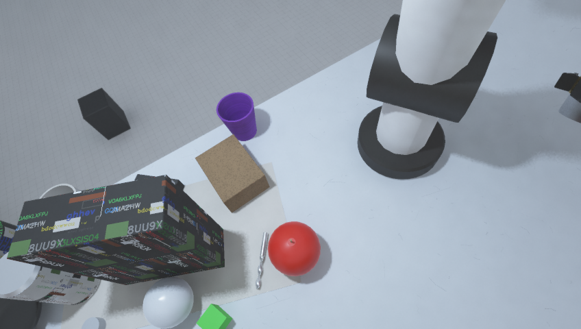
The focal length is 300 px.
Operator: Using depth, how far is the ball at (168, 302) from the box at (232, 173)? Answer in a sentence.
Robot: distance from the ball at (168, 302) to the box at (232, 173) is roughly 20.8 cm
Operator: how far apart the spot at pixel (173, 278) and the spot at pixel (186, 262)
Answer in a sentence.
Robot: From the spot at pixel (173, 278) to the spot at pixel (186, 262) it is 3.9 cm.
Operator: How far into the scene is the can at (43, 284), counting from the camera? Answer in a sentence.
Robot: Seen from the camera, the can at (43, 284) lies at a depth of 38.8 cm.
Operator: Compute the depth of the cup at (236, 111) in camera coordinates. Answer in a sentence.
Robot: The camera sees the cup at (236, 111) at a depth of 57.9 cm.
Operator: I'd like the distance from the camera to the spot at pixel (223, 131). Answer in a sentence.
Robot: The distance from the camera to the spot at pixel (223, 131) is 60.4 cm.
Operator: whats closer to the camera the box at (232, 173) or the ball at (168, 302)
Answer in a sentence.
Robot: Depth-wise, of the box at (232, 173) and the ball at (168, 302), the nearer is the ball.
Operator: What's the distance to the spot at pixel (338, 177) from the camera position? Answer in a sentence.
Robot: The depth of the spot at pixel (338, 177) is 52.7 cm.
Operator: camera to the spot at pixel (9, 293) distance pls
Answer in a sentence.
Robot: From the viewpoint of this photo, the spot at pixel (9, 293) is 36.5 cm away.
